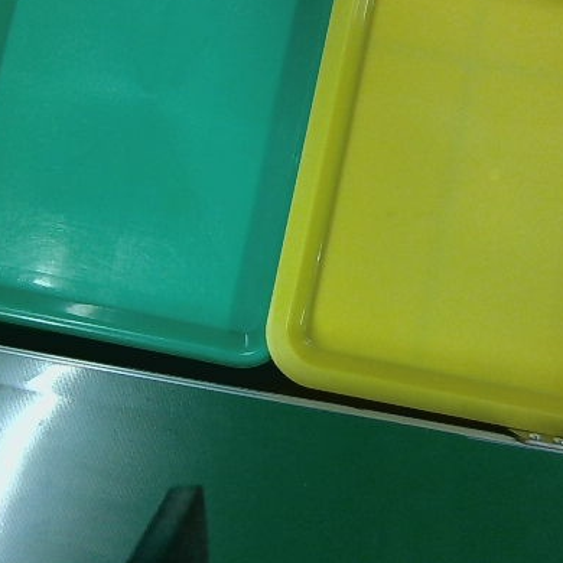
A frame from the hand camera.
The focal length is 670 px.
Query: Depth of the yellow tray @ (485, 254) from the viewer?
(1) 0.462 metres (2) 0.048 metres (3) 0.102 metres (4) 0.217 metres
Result: 1
Query: Would the gripper have to move left or right to meet the yellow tray @ (485, 254)?
(1) left (2) right
Result: 2
Query: Based on the wrist camera, what up or down move of the end effector aligns it with the yellow tray @ (485, 254)?
(1) 0.025 metres down (2) 0.025 metres up
Result: 2
